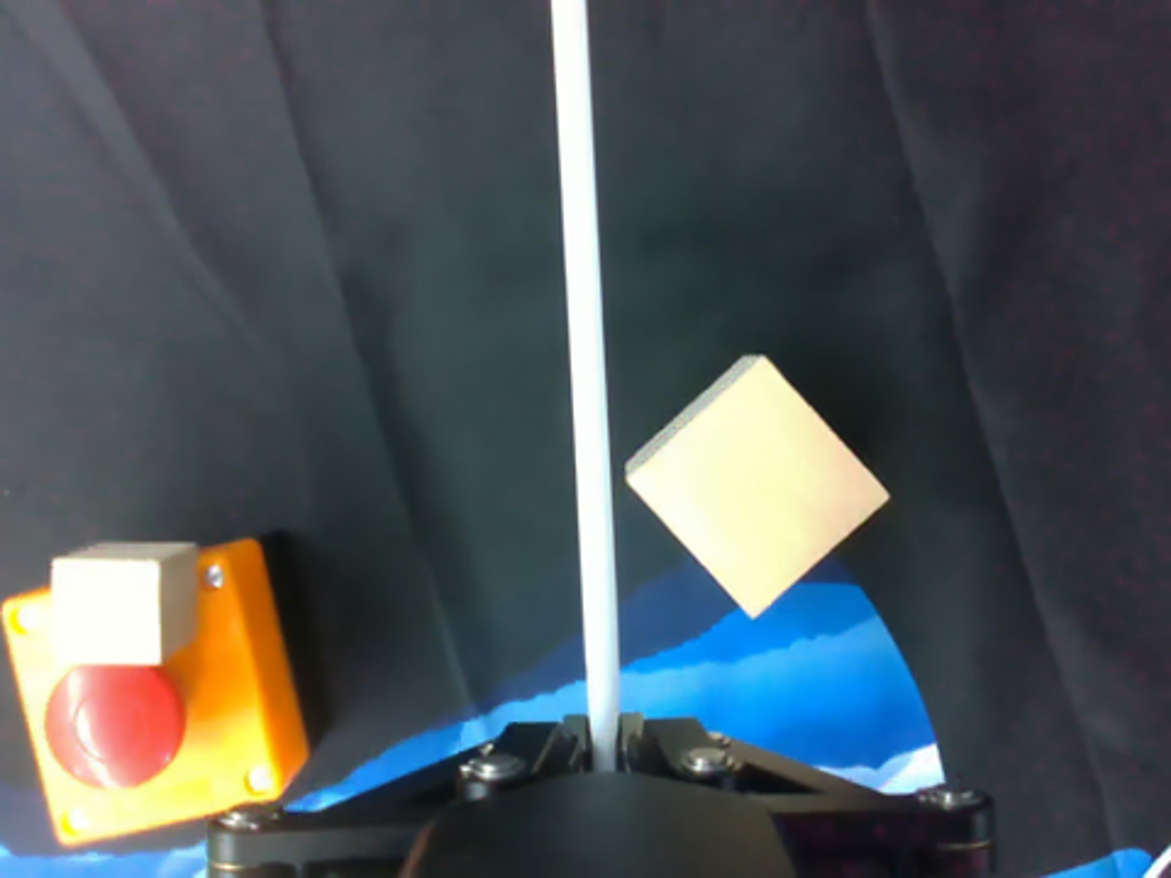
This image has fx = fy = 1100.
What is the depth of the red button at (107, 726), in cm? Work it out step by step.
True size ≈ 3.9 cm
Endpoints: (45, 726), (184, 726)
Size in the image = 184 - 45 = 139 px
Distance = focal length · true size / size in the image = 1100 · 3.9 / 139 = 30.9 cm
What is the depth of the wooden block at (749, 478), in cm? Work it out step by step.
True size ≈ 6.3 cm
Endpoints: (686, 408), (820, 556)
Size in the image = √((820 - 686)² + (556 - 408)²) = 200 px
Distance = focal length · true size / size in the image = 1100 · 6.3 / 200 = 34.6 cm
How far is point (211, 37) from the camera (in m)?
0.392
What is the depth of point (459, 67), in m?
0.394
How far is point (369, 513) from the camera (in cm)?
40.0
